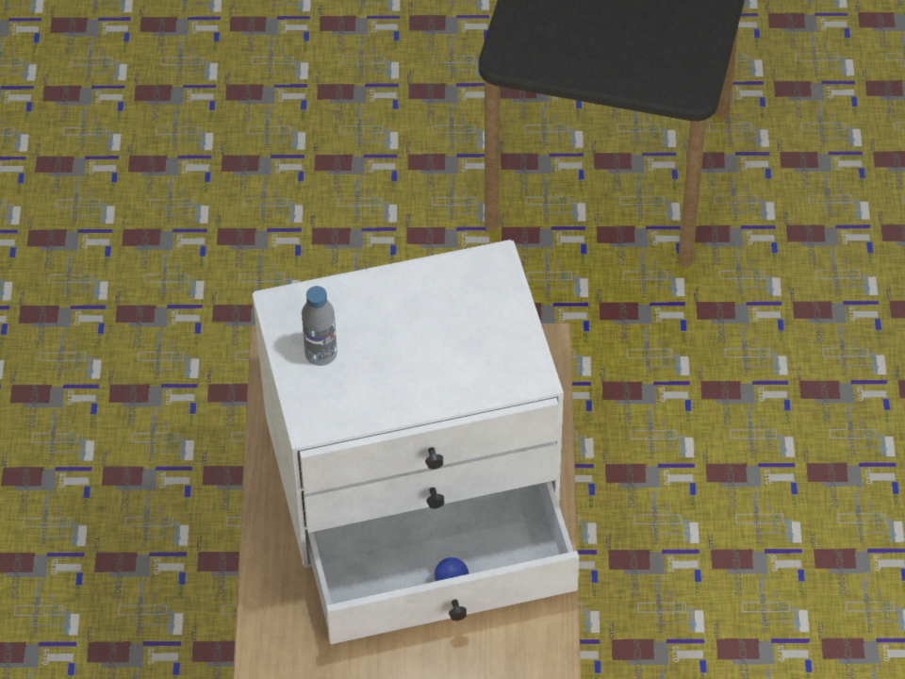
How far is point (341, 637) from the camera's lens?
14.237ft

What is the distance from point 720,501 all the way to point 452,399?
1137 millimetres

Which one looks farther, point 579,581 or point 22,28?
point 22,28

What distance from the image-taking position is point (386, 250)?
18.262ft

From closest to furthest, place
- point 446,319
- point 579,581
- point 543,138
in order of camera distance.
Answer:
1. point 446,319
2. point 579,581
3. point 543,138

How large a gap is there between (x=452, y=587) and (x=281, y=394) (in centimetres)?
38.9

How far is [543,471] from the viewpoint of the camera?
4358 millimetres

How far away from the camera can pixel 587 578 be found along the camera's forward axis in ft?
16.845

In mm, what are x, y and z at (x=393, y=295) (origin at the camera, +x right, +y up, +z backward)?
(-88, 65, -4329)

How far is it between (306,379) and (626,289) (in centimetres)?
138.6

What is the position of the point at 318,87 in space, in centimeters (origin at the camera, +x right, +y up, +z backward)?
(-26.9, 50.5, -580.9)

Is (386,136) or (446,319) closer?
(446,319)

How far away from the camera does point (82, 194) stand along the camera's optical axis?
5653mm

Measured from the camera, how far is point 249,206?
18.481 ft

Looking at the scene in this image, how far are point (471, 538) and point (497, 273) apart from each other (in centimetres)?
41.7

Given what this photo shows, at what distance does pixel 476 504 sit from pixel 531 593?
19.2 centimetres

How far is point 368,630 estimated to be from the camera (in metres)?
4.341

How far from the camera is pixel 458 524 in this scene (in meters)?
4.467

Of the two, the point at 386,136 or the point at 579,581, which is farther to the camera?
the point at 386,136

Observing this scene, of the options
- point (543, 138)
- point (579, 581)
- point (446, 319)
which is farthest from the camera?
point (543, 138)

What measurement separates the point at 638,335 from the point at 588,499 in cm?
37.9

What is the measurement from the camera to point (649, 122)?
18.856 feet

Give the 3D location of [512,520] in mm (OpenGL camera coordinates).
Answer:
(92, -278, -4471)
